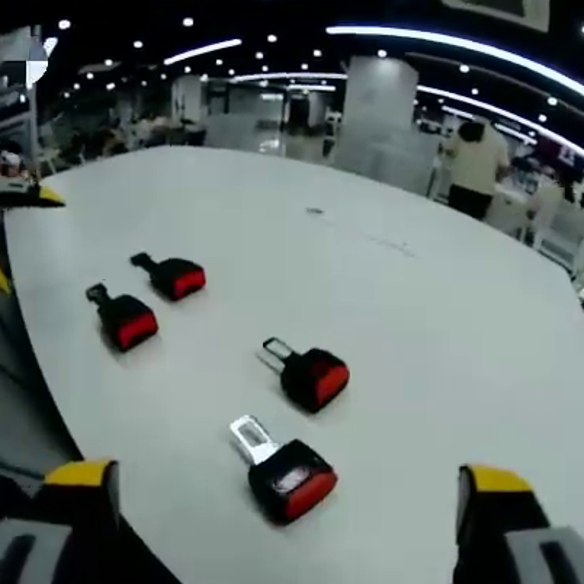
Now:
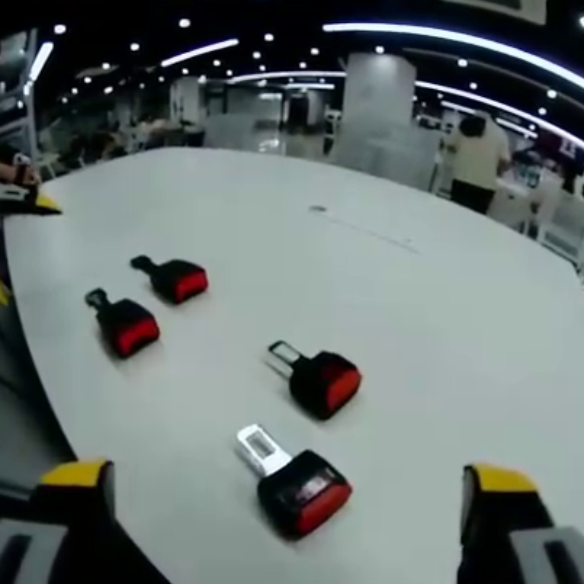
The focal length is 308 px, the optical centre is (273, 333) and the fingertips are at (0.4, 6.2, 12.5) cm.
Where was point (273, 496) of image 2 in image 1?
[263, 482]
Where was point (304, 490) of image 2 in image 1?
[291, 477]
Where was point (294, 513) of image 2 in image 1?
[282, 499]
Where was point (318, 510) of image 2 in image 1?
[305, 497]
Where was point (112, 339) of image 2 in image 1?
[112, 333]
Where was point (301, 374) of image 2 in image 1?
[292, 369]
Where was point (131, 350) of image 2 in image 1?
[130, 344]
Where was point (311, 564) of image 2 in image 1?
[300, 549]
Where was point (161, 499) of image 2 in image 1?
[159, 488]
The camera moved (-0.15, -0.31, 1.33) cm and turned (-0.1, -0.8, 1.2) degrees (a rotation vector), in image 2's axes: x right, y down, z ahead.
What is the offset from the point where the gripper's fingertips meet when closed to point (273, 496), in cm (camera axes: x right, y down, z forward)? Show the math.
Match in image 1: (263, 482)
Lens distortion: too large to triangulate
Depth ≈ 17.7 cm
Right of the camera ≈ 0.0 cm
Down from the camera ≈ 10.3 cm
From the fingertips = (right, down, depth) − fingertips = (0.0, 10.3, 17.7) − (0.4, 6.2, 12.5) = (-0.4, 4.1, 5.2) cm
Would the fingertips close on that exact spot? no
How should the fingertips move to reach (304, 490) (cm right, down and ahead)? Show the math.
Match in image 1: (291, 477)
Lens distortion: too large to triangulate
Depth ≈ 17.7 cm
Right of the camera ≈ 2.0 cm
Down from the camera ≈ 10.0 cm
From the fingertips = (right, down, depth) − fingertips = (2.0, 10.0, 17.7) − (0.4, 6.2, 12.5) = (1.6, 3.8, 5.2) cm
Would the fingertips close on that exact spot? no
